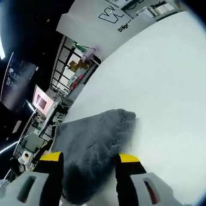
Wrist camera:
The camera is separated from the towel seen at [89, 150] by 4.9 inches.
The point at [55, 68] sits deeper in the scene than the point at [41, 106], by 149.8 inches.
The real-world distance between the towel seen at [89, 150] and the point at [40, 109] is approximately 35.1 inches.
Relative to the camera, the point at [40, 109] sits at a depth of 30.2 inches.
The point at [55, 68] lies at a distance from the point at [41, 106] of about 190.7 inches.
